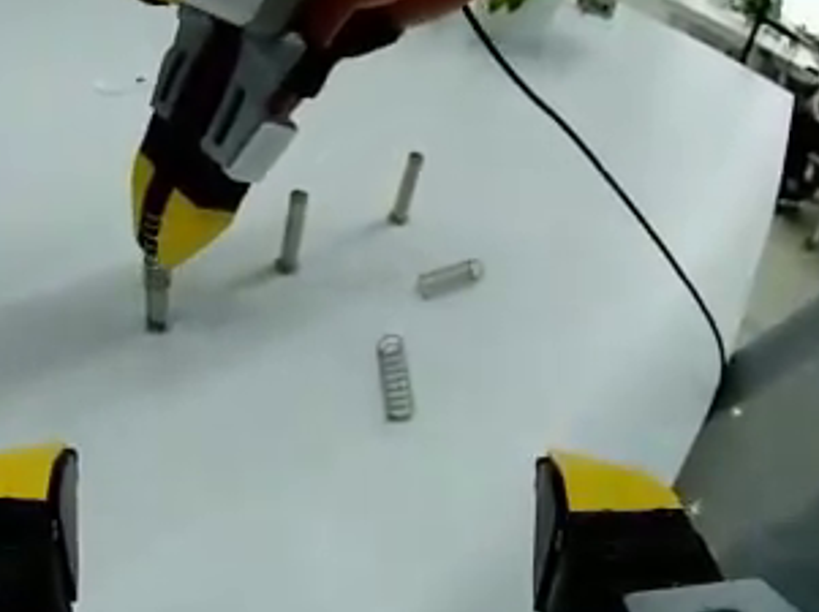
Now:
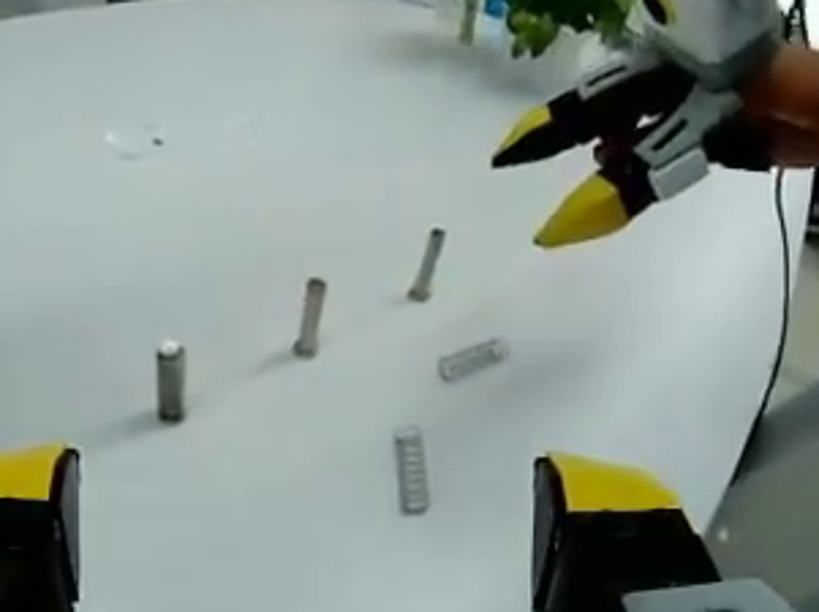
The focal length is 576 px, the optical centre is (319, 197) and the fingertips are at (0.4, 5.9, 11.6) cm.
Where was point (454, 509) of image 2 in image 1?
[439, 421]
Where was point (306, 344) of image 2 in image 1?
[288, 260]
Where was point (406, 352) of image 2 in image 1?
[386, 269]
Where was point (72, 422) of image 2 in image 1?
[59, 344]
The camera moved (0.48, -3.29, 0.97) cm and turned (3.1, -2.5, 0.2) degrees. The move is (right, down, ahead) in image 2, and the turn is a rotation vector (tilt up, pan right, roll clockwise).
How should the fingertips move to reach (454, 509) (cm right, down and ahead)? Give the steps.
In image 1: (439, 421)
Lens distortion: too large to triangulate
Depth ~ 27.2 cm
Right of the camera ~ 7.3 cm
Down from the camera ~ 16.8 cm
Offset = (right, down, depth) - fingertips = (7.3, 16.8, 27.2) - (0.4, 5.9, 11.6) = (6.9, 10.9, 15.6) cm
Between the fingers? no
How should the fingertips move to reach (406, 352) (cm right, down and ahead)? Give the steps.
In image 1: (386, 269)
Lens distortion: too large to triangulate
Depth ~ 37.3 cm
Right of the camera ~ 5.9 cm
Down from the camera ~ 10.4 cm
Offset = (right, down, depth) - fingertips = (5.9, 10.4, 37.3) - (0.4, 5.9, 11.6) = (5.5, 4.5, 25.7) cm
Between the fingers? no
